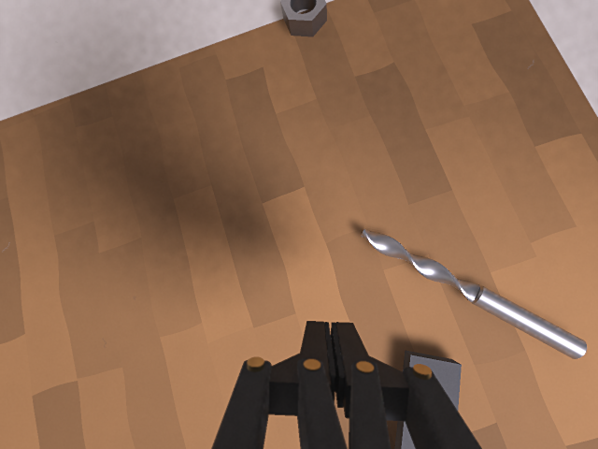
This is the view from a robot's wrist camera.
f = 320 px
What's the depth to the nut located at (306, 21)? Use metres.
0.201 metres
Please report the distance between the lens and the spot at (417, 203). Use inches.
7.3 inches
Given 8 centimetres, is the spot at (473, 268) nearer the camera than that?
No
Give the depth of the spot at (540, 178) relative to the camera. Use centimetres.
18.3 centimetres
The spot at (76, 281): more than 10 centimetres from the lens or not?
Yes
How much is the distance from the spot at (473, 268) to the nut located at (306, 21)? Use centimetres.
17.7 centimetres
